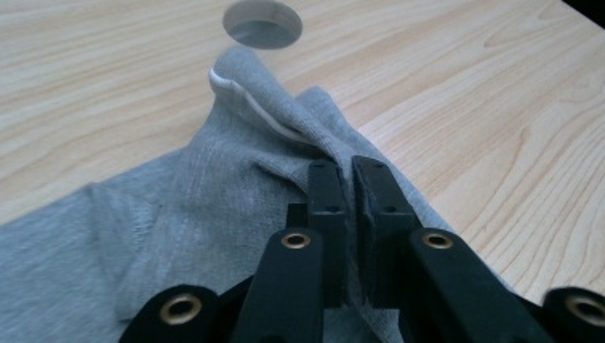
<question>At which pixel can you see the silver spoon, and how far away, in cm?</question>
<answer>Can't see any silver spoon</answer>
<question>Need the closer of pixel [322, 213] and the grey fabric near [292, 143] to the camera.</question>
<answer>pixel [322, 213]</answer>
